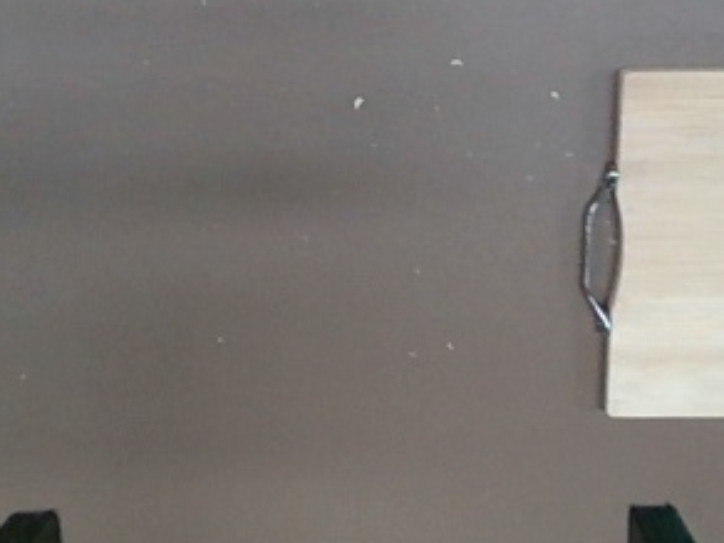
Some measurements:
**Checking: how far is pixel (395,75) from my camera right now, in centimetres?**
Close to 58.7 centimetres.

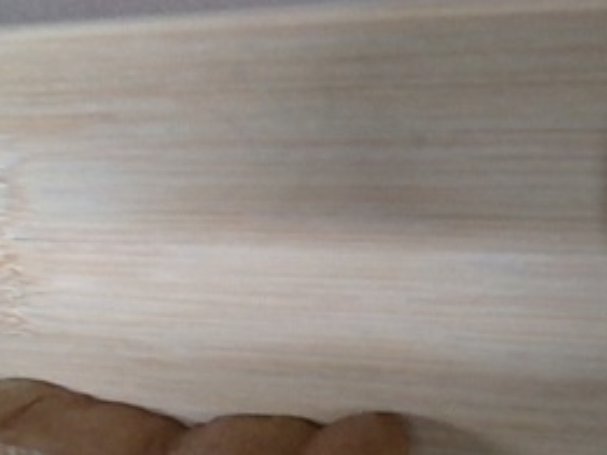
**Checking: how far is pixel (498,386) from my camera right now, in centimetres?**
Close to 13.8 centimetres.

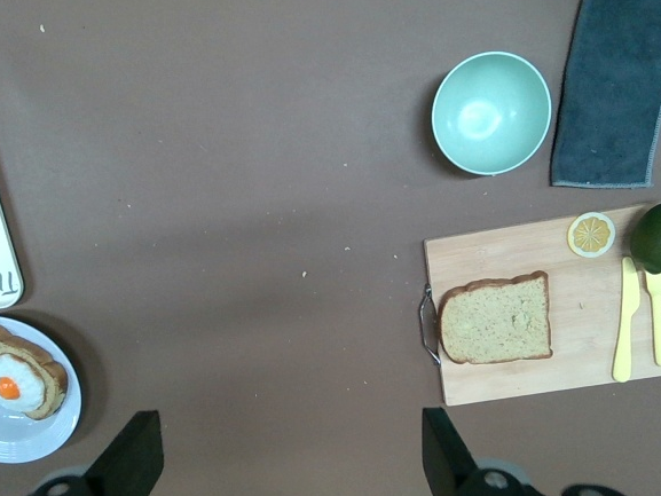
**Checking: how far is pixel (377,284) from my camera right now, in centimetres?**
Close to 59.4 centimetres.

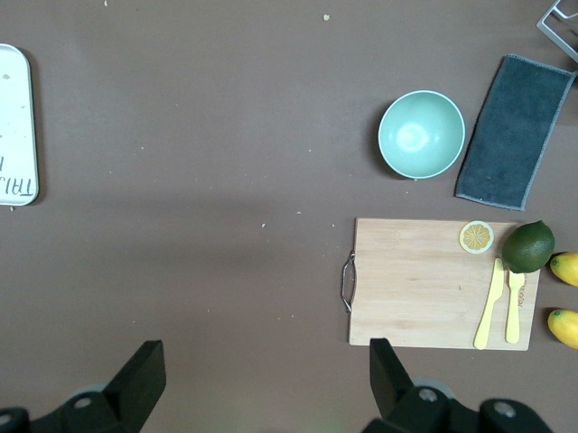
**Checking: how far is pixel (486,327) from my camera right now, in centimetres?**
Close to 62.5 centimetres.

